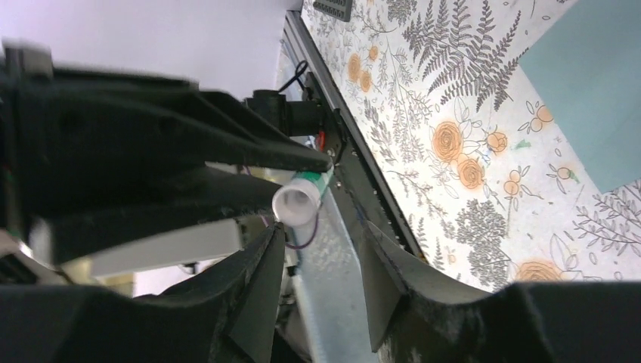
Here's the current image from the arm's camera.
Range to the spot at (423,236) in mm? Digits only. 368
Going by depth from the camera, is the spot at (481,83) the nearer one relative to the spot at (305,259)? True or false? true
For this image, determine the depth of the spot at (186,175). [mm] Digits only. 160
What's the distance from my viewpoint to the spot at (404,237) in mm? Digits only. 403
In this picture, how far from the camera is the spot at (234,118) in mm? Digits only. 181
Is the gap between the camera and the spot at (367,136) smaller than 900 mm? True or false? true
How far off is the spot at (186,175) from the spot at (367,136) in mm? Digits only. 332
What distance separates the spot at (481,83) from the spot at (305,259) in mm? Digits only. 613
